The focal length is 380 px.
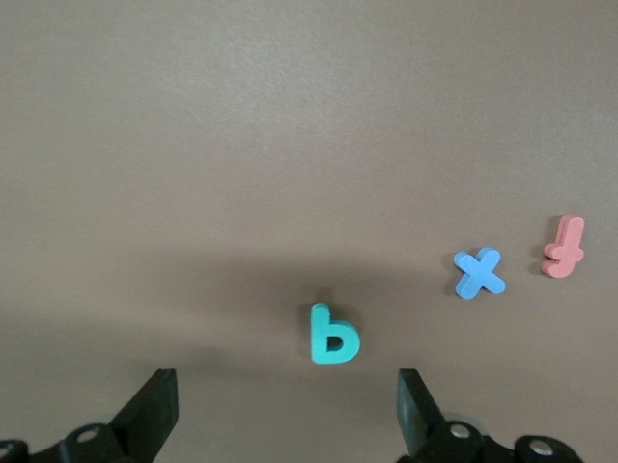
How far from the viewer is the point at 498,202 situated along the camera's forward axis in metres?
0.190

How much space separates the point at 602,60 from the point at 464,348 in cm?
15.9

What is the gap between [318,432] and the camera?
0.205m

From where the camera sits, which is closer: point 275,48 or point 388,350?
point 275,48

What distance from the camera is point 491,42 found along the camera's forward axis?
0.179 metres

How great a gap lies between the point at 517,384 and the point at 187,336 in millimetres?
180

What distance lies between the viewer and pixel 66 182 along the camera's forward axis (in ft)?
0.597

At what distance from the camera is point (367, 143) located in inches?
7.25

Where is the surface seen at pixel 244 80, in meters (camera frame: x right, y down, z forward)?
(-0.032, -0.074, 0.178)

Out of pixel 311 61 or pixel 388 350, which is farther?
pixel 388 350

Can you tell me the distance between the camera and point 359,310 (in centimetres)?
19.6

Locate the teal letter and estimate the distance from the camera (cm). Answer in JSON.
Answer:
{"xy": [333, 335], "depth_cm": 18.9}

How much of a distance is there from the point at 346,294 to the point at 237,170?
0.084 metres

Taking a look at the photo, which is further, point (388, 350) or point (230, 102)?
point (388, 350)

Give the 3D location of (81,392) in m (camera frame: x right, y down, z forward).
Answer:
(-0.122, 0.083, 0.197)

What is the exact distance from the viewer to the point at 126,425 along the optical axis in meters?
0.113

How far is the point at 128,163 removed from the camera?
0.182 metres

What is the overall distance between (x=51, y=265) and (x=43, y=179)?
4.3 cm
